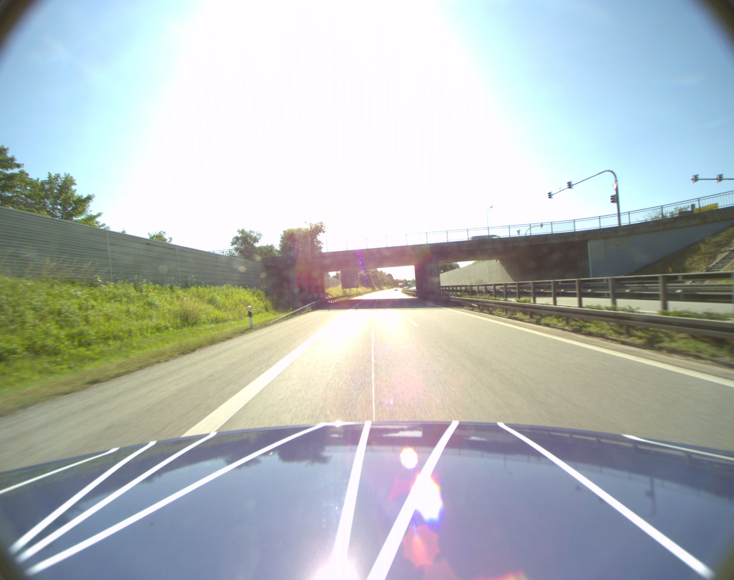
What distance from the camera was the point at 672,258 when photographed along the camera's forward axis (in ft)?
72.1

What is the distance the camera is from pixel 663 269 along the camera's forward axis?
70.6ft

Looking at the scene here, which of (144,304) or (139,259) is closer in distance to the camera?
(144,304)

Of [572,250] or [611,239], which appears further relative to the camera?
[572,250]

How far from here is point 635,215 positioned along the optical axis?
24.4 meters

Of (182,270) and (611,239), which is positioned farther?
(611,239)

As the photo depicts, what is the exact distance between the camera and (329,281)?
2385 inches

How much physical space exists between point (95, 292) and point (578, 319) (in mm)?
17166

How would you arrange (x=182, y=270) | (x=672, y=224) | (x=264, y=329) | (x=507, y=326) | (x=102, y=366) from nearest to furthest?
(x=102, y=366), (x=507, y=326), (x=264, y=329), (x=182, y=270), (x=672, y=224)

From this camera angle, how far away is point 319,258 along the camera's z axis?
27583mm

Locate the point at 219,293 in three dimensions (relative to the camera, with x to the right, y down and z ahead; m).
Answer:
(-10.07, 0.07, 17.41)

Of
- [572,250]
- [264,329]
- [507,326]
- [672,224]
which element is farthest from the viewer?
[572,250]

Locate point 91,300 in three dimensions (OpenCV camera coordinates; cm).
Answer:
(-1061, 29, 987)

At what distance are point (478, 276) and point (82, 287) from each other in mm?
61604

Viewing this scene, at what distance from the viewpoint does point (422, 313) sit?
16.5 metres

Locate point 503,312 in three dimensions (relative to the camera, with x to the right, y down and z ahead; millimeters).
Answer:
(7073, 1008, 13452)

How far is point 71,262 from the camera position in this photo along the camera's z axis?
34.2 ft

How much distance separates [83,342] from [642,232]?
38.6 meters

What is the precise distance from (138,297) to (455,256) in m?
30.0

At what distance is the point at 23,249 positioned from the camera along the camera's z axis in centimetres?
902

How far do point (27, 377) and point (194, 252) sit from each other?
42.2ft

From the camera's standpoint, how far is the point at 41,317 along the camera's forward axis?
774cm

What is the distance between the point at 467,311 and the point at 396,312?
478 cm
